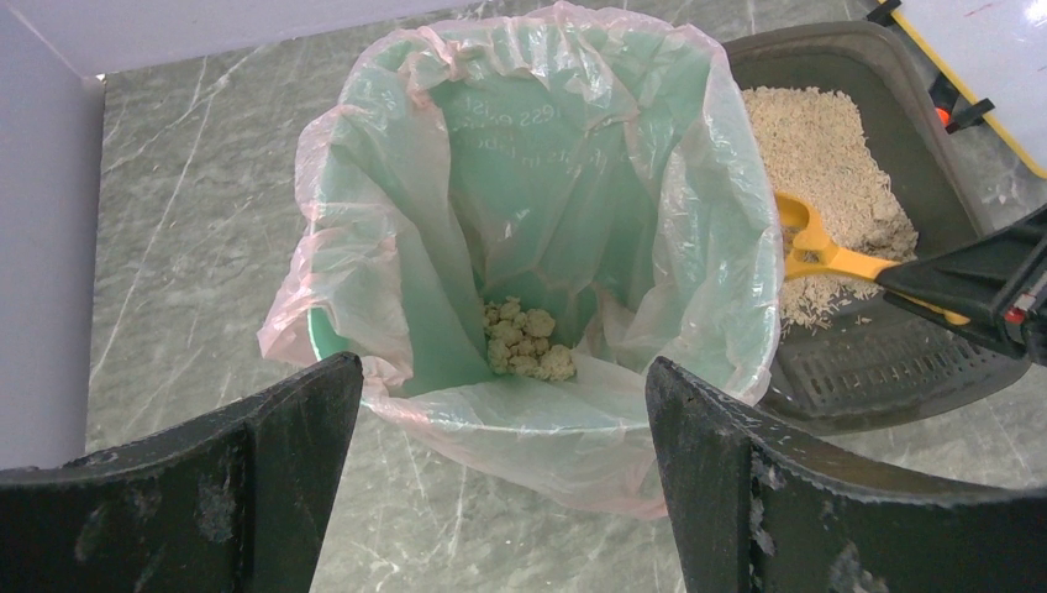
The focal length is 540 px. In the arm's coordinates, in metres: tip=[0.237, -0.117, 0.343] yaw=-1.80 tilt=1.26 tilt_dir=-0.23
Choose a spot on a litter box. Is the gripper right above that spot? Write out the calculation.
Litter box: at (882, 373)
Spot straight below the gripper: (506, 414)
Offset right in the picture: about 0.298 m
Offset up in the picture: about 0.068 m
Picture right, in the arm's axes = (cos(yaw), sin(yaw)) = (cos(-1.80), sin(-1.80)) = (-0.227, -0.974)
Picture up, in the arm's axes = (-sin(yaw), cos(yaw)) = (0.974, -0.227)
Move = offset right * picture right + offset up * picture up = 0.298 * (-0.227, -0.974) + 0.068 * (0.974, -0.227) = (-0.001, -0.306) m
Target = tip + move = (0.237, -0.117) + (-0.001, -0.306) = (0.236, -0.423) m
Length of the move = sqrt((-0.001)^2 + (-0.306)^2) = 0.306 m
Lined up (within 0.02 m)? 0.306 >= 0.02, so no
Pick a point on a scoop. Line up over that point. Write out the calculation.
Scoop: at (816, 256)
Spot straight below the gripper: (506, 414)
Offset right in the picture: about 0.242 m
Offset up in the picture: about 0.154 m
Picture right, in the arm's axes = (cos(yaw), sin(yaw)) = (cos(-1.80), sin(-1.80)) = (-0.227, -0.974)
Picture up, in the arm's axes = (-sin(yaw), cos(yaw)) = (0.974, -0.227)
Move = offset right * picture right + offset up * picture up = 0.242 * (-0.227, -0.974) + 0.154 * (0.974, -0.227) = (0.095, -0.271) m
Target = tip + move = (0.237, -0.117) + (0.095, -0.271) = (0.332, -0.388) m
Length of the move = sqrt(0.095^2 + (-0.271)^2) = 0.287 m
Already lined up (within 0.02 m)? 0.287 >= 0.02, so no
